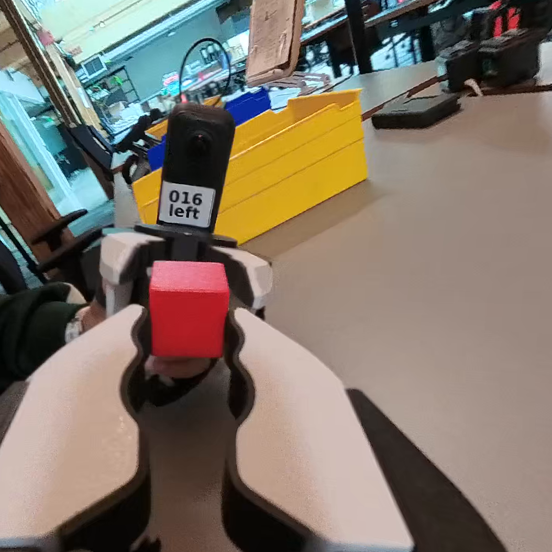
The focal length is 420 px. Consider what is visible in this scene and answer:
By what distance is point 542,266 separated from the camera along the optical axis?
0.322 metres

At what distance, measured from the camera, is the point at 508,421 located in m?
0.223

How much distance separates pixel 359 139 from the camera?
0.563 metres

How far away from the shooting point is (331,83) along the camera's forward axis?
137.1cm

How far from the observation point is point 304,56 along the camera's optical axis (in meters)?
4.580

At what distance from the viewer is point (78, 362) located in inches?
3.60

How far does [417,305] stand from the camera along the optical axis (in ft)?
1.076

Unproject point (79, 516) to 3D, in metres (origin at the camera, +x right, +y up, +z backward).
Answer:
(-0.031, -0.038, -0.056)

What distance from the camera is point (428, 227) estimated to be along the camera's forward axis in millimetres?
424

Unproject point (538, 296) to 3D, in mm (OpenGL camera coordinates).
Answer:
(152, -18, -298)

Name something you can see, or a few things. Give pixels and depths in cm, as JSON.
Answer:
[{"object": "small red wooden-looking cube", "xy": [188, 308], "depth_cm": 13.0}]
